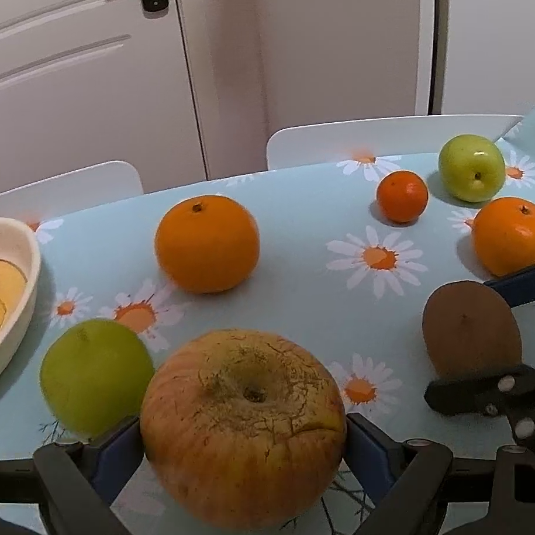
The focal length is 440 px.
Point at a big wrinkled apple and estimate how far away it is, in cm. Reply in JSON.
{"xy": [244, 428], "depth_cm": 11.9}
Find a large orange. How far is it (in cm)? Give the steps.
Location: (207, 244)
Edge pixels: (156, 257), (258, 233)
Size in the image = sqrt((258 - 156)**2 + (257 - 233)**2) = 105 px
Real size ~ 5.8 cm
Depth = focal length * real size / size in the image = 440 * 5.8 / 105 = 24.3 cm
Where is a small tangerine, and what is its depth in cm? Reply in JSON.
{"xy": [403, 196], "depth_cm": 27.2}
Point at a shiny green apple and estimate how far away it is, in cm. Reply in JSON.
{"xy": [472, 168], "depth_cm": 27.4}
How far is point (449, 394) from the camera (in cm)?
17.0
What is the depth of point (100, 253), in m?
0.30
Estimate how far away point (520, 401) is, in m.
0.13
